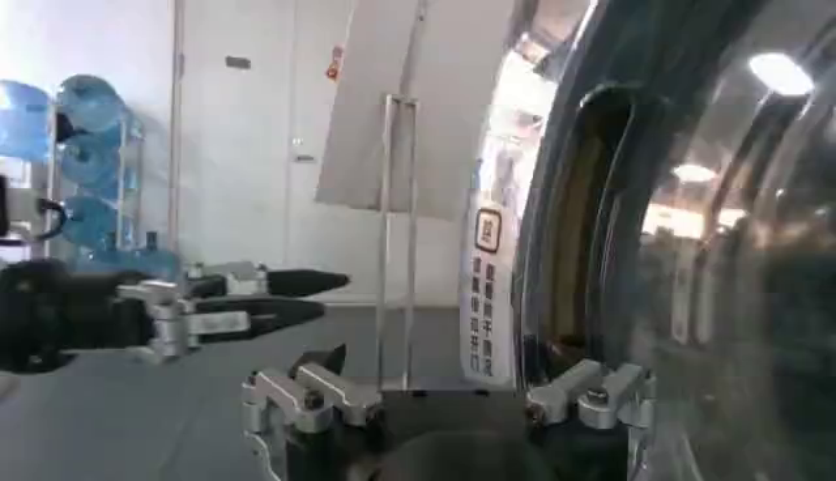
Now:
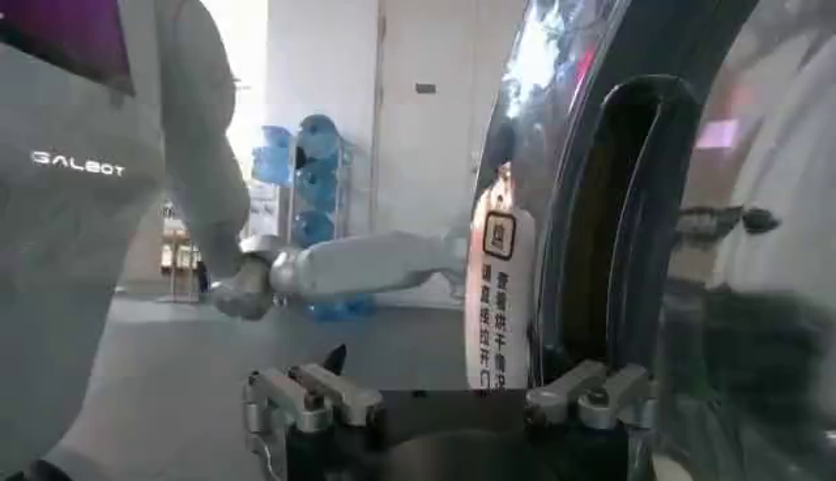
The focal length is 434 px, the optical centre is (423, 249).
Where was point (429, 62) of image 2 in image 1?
[241, 32]
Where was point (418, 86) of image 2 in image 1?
[229, 59]
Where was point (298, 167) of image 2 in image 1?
[60, 140]
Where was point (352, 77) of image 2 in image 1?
[141, 36]
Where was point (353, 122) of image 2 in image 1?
[142, 90]
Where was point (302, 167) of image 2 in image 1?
[66, 140]
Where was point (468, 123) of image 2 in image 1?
[287, 106]
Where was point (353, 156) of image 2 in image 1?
[144, 131]
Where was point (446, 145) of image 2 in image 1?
[262, 128]
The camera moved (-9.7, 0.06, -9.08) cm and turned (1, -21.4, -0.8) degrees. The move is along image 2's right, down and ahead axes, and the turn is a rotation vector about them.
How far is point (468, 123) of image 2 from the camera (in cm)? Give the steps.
In image 1: (287, 106)
Lens distortion: small
Corrected for the turn = (287, 106) rotated by (-1, 21.4, 0.8) degrees = (455, 120)
Disparity in x = 455 - 468 = -13 px
Pixels from centre = 455 - 423 = 32 px
Depth = (focal length · move right - pixels from centre · move ahead) / disparity = (434 · (-9.7) - 32 · (-9.08)) / (-13) = (-4209.8 - (-290.56)) / (-13) = -3919.24 / (-13) = 301.5 cm
